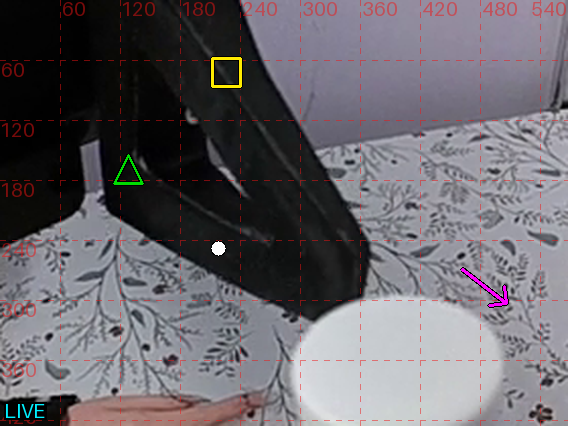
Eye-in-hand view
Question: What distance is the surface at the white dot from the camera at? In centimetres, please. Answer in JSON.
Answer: {"answer_cm": 12.0}

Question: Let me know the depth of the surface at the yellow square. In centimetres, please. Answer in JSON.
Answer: {"answer_cm": 9.5}

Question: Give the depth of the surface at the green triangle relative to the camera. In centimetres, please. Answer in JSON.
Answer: {"answer_cm": 13.5}

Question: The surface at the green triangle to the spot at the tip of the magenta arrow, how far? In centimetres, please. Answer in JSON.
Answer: {"answer_cm": 46.4}

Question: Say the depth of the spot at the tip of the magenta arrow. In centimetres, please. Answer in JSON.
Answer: {"answer_cm": 54.1}

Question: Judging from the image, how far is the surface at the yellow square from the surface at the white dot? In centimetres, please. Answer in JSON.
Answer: {"answer_cm": 3.6}

